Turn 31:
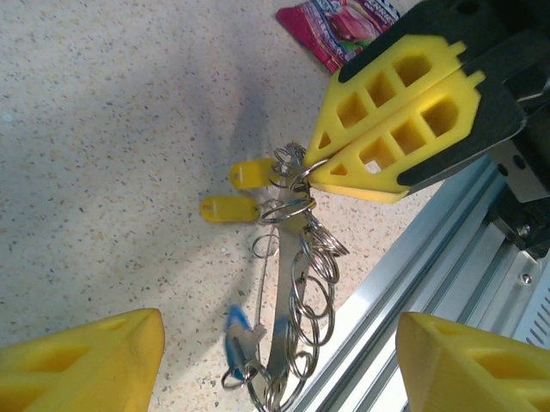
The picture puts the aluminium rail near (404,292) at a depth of 29 cm.
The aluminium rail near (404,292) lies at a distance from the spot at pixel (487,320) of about 9 cm.
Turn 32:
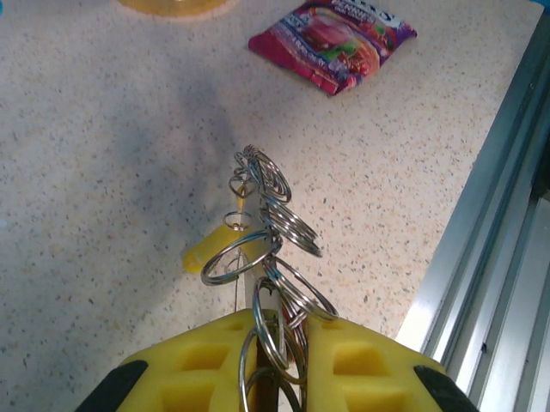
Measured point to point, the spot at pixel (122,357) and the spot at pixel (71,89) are 25 cm apart.
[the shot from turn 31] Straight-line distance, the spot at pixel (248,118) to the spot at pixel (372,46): 21 cm.
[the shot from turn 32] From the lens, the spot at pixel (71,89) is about 31 cm away.
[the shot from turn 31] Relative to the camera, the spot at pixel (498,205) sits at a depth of 35 cm.
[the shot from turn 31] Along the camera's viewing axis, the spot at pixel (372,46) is 11 cm out.
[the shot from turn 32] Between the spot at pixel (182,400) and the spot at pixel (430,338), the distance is 23 cm.
